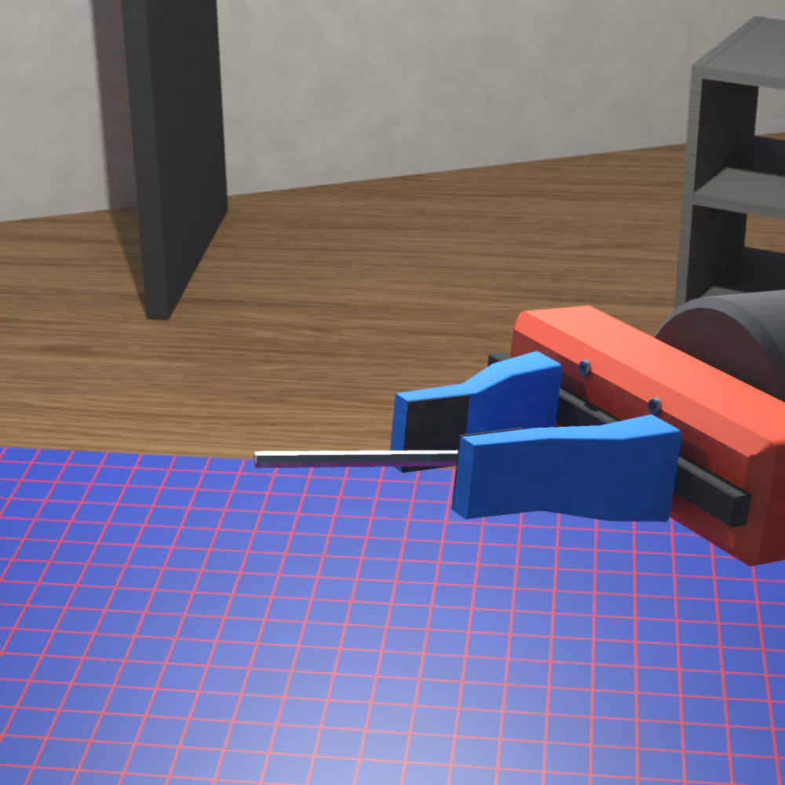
Along the viewing direction, how far away is the surface at x=398, y=438, in m? Answer: 0.498 metres.
Which is closer to where the photo was taken from, the surface at x=448, y=364 or the surface at x=418, y=582? Answer: The surface at x=418, y=582.
How far does the surface at x=224, y=184 lie from the point of view of this shot, in m? Answer: 3.273 metres.
What distance is the surface at x=86, y=34 from the camera at, in m? Answer: 3.172 metres.
Estimate how far from the lens the surface at x=442, y=433 is. [m] Answer: 0.501 metres.
Find the distance between the surface at x=442, y=433 and the surface at x=448, y=364. [m] Answer: 2.230 metres.
